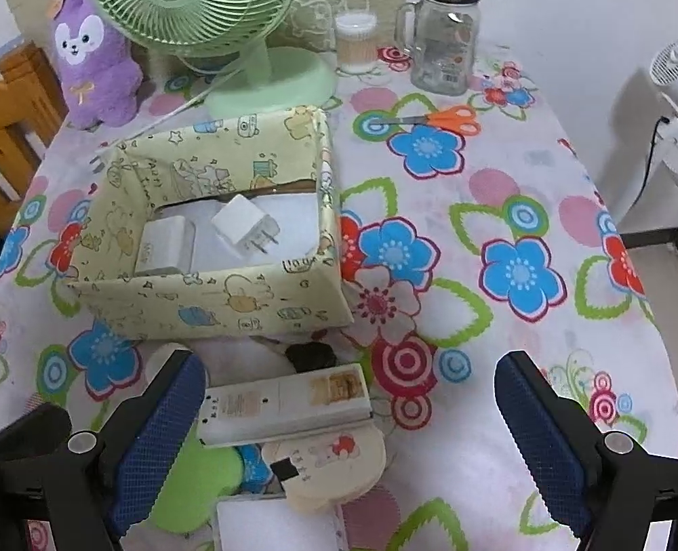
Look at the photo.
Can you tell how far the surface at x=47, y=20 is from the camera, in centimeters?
42.5 centimeters
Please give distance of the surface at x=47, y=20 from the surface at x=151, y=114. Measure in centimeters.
25.3 centimeters
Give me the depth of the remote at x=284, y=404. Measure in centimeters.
27.3 centimeters
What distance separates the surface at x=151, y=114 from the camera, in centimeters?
50.7 centimeters
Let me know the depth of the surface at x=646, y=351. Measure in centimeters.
28.5 centimeters
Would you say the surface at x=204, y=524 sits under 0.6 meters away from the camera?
Yes
